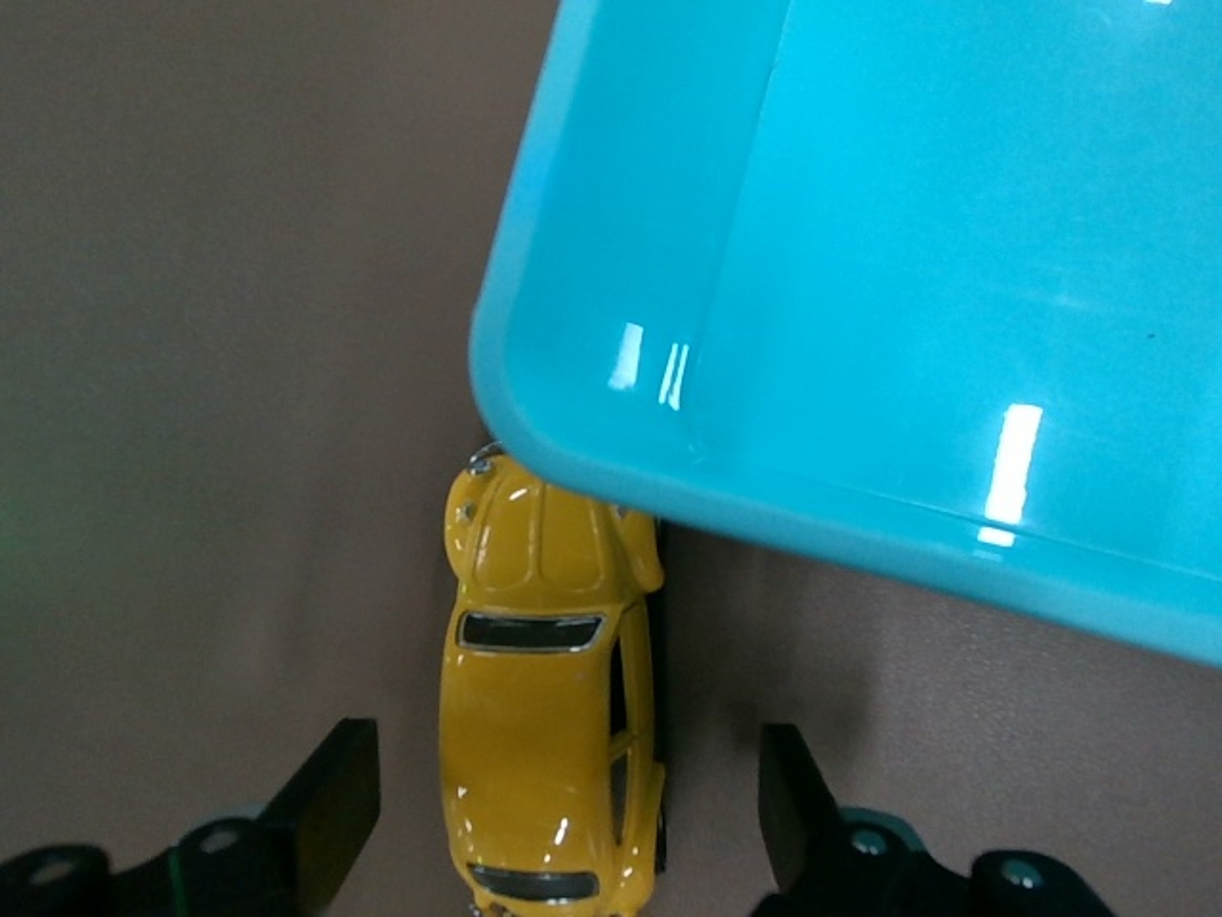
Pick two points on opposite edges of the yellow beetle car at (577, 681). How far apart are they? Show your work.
Real span ≈ 4.5 cm
Edge pixels: (442, 681), (653, 681)
Span in pixels = 653 − 442 = 211 px
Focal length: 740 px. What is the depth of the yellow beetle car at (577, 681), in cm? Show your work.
Depth = focal length × real span / span in pixels = 740 × 4.5 / 211 = 15.8 cm
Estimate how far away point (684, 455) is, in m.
0.165
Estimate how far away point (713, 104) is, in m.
0.139
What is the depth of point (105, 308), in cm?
20.7
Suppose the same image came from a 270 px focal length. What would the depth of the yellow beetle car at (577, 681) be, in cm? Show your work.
Depth = focal length × real span / span in pixels = 270 × 4.5 / 211 = 5.8 cm
